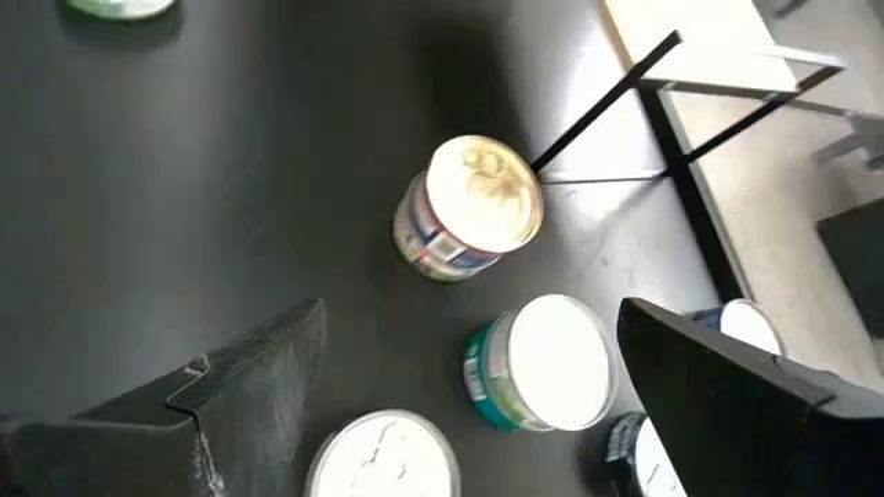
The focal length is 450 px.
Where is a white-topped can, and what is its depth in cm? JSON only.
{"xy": [467, 216], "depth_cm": 29.2}
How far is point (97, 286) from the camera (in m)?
0.26
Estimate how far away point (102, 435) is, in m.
0.04
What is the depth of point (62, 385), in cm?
23.8
